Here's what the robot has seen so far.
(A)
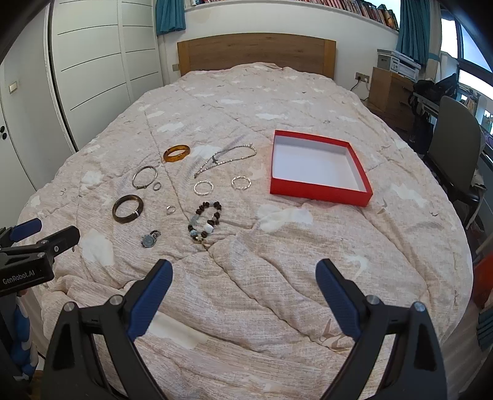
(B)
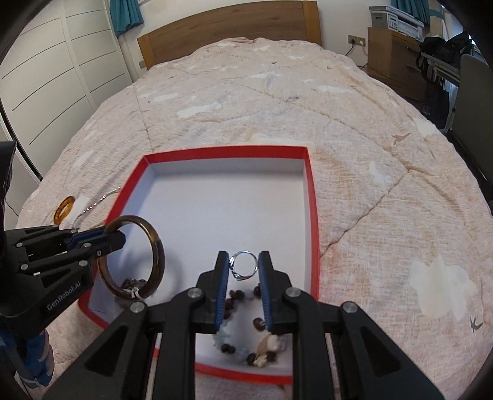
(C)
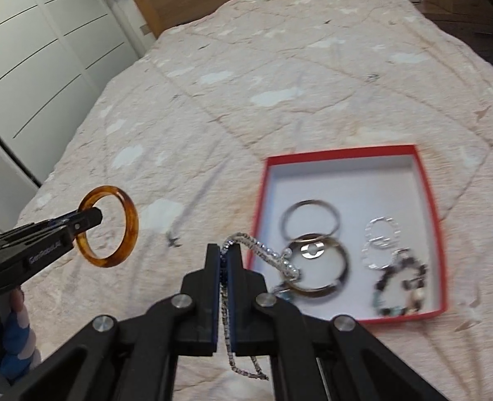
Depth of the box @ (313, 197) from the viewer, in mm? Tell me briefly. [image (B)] It's 149 mm away.
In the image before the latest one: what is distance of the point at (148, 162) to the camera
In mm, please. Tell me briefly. Depth: 229 mm.
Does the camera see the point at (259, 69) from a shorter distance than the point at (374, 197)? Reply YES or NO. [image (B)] NO
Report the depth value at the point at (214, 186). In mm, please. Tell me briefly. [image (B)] Around 220 mm.
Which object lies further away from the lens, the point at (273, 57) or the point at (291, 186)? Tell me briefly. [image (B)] The point at (273, 57) lies farther out.
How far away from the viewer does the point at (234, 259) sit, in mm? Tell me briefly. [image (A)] Maybe 259 mm.
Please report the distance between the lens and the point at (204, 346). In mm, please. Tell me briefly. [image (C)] That's 68 mm.
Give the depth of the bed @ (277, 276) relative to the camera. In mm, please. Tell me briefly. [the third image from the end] Around 231 mm.
